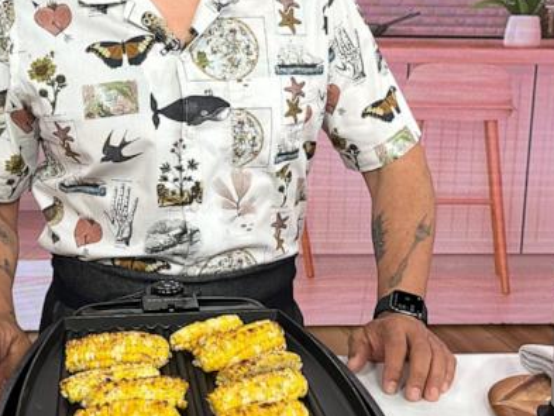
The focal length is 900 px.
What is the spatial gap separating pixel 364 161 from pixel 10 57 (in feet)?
1.95

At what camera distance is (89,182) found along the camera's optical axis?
139 cm

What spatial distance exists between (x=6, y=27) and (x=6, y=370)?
56 cm

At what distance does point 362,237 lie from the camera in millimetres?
3514

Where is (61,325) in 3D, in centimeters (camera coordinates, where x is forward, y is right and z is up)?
(100, -24, -13)

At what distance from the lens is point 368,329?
1.17 meters

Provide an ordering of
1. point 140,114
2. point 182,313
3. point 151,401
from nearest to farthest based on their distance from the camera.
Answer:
point 151,401, point 182,313, point 140,114

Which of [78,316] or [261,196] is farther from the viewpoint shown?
[261,196]

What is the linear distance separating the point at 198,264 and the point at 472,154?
231 cm

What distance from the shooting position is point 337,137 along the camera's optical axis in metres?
1.52

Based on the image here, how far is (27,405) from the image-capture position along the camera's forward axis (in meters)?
0.86

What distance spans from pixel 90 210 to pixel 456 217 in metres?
2.38

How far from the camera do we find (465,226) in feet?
11.7

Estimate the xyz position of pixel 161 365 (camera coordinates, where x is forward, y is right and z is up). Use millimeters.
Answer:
(971, -123, -167)

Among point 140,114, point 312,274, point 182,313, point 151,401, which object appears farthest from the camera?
point 312,274

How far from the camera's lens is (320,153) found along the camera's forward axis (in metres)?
3.47

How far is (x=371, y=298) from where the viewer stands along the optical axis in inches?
131

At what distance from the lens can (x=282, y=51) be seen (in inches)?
56.0

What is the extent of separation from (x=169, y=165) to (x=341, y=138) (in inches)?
12.2

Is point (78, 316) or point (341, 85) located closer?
point (78, 316)

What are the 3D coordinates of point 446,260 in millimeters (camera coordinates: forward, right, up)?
(3663, 685, -208)

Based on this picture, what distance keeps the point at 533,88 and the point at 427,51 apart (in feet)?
1.58

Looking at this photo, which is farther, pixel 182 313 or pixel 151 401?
pixel 182 313
